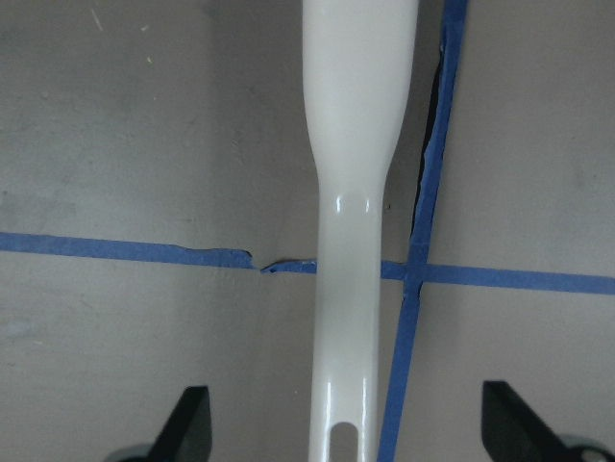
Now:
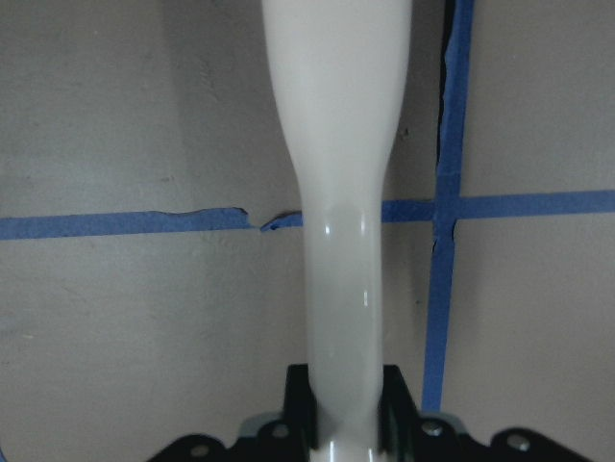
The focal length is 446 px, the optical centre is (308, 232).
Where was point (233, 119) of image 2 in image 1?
[252, 179]
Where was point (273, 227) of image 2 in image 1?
[272, 270]
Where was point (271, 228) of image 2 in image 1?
[270, 271]
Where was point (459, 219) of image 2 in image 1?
[425, 282]
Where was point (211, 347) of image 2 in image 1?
[201, 370]
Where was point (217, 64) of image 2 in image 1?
[247, 135]
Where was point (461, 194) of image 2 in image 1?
[428, 262]
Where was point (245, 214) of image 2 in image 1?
[250, 256]
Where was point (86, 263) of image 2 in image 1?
[105, 282]
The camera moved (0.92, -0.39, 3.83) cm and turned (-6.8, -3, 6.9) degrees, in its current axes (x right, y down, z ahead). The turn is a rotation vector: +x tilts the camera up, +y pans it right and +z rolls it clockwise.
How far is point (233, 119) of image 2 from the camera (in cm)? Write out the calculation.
In image 1: (252, 179)
Lens distortion: small
With the camera's turn undone = (252, 179) rotated by (6.8, 3, -6.9) degrees = (265, 131)
Parallax in x = 265 - 233 = 32 px
Pixels from centre = 265 - 308 = -43 px
Depth = (focal length × move right - pixels from centre × move ahead) / parallax = (446 × 0.92 - (-43) × 3.83) / 32 = (410.32 - (-164.69)) / 32 = 575.01 / 32 = 18.0 cm
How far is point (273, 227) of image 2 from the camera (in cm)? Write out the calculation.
In image 1: (272, 270)
Lens distortion: small
With the camera's turn undone = (272, 270) rotated by (6.8, 3, -6.9) degrees = (297, 220)
Parallax in x = 297 - 273 = 24 px
Pixels from centre = 297 - 308 = -11 px
Depth = (focal length × move right - pixels from centre × move ahead) / parallax = (446 × 0.92 - (-11) × 3.83) / 24 = (410.32 - (-42.13)) / 24 = 452.45 / 24 = 18.9 cm
